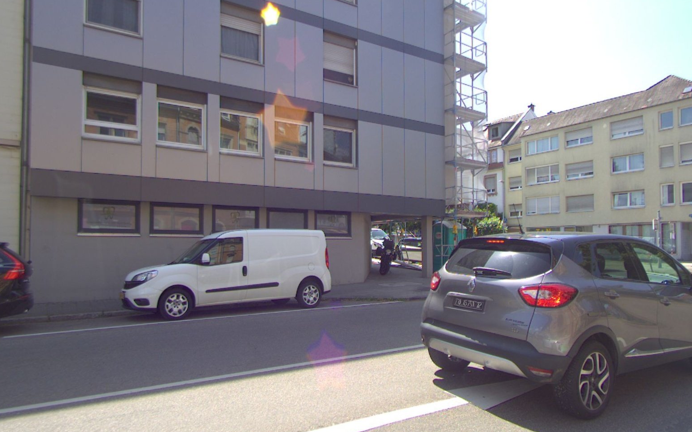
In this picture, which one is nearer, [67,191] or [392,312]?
[392,312]

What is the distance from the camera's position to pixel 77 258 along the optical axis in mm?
10853

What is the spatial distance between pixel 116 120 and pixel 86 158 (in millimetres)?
1276

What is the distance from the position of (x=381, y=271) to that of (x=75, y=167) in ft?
37.9

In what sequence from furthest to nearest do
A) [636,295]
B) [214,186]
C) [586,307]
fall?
[214,186] > [636,295] > [586,307]

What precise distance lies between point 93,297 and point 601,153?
42255 mm

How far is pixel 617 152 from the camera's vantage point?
131ft

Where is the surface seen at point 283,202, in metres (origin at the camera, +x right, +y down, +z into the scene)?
(-1.97, -0.41, 13.69)

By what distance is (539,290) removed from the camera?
3873 millimetres

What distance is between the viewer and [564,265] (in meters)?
3.96

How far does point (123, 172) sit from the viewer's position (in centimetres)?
1119

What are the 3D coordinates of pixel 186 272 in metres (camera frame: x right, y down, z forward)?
(-3.24, 1.11, 8.75)

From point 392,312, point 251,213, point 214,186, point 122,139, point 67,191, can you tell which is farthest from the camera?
point 251,213

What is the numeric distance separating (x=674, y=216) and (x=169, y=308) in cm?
4034

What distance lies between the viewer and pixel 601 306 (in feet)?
13.1

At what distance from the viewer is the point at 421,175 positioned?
16.9 meters

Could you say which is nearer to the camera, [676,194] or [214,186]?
[214,186]

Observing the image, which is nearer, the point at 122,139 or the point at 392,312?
the point at 392,312

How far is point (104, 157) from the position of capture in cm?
1095

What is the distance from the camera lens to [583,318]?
12.4 feet

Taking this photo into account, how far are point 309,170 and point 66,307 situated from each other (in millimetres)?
7704

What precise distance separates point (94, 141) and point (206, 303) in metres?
5.23

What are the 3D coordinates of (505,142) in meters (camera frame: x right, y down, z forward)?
(17.89, -7.88, 51.20)
